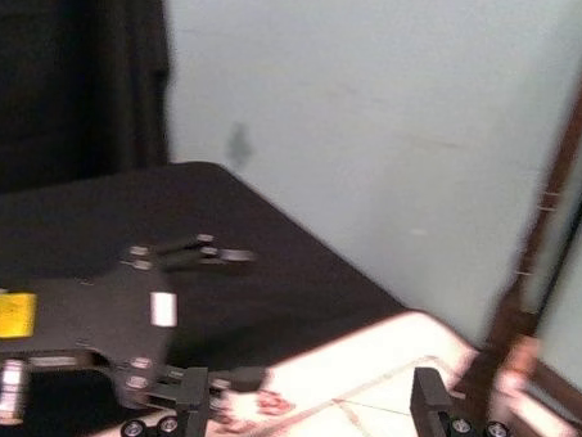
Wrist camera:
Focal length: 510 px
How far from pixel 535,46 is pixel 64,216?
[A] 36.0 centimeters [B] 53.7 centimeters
[B] 53.7 centimeters

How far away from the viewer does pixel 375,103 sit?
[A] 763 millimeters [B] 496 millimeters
[B] 496 millimeters

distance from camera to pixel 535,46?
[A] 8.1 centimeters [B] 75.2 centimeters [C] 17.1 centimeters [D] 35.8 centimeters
[D] 35.8 centimeters

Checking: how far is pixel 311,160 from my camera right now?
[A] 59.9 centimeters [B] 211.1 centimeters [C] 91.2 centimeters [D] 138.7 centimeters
[A] 59.9 centimeters

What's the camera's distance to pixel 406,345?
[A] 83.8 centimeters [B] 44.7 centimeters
[B] 44.7 centimeters

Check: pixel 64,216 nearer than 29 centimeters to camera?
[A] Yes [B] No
[B] No

